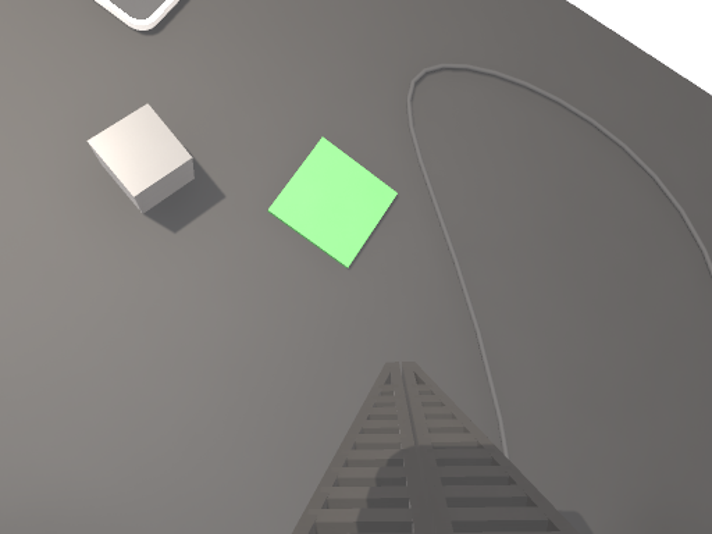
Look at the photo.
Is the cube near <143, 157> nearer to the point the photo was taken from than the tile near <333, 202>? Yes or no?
Yes.
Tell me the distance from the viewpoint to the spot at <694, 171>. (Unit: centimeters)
37.3 centimeters.
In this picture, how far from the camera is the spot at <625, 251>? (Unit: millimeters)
347 millimeters.
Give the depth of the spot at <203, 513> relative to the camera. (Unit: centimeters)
25.9 centimeters.
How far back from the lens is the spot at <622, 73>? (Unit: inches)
14.5 inches.
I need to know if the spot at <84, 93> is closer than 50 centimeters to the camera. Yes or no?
Yes.
